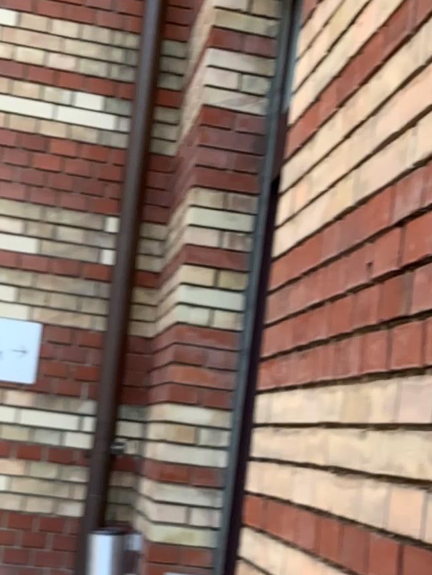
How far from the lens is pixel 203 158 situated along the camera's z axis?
3908 mm

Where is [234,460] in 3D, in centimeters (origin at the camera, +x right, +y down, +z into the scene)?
(6, 54, 331)

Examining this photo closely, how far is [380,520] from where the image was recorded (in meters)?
1.42

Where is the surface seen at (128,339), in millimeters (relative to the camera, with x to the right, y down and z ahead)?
(-366, 218, 4494)

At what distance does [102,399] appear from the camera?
445cm

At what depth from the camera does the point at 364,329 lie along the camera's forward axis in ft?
5.27

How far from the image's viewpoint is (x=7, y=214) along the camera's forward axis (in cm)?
447

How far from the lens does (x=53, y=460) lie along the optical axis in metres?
4.38

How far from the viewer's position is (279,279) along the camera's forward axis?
2225mm

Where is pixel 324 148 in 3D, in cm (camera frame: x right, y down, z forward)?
(20, -25, 202)

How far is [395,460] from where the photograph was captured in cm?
140

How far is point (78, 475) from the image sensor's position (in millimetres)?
4381
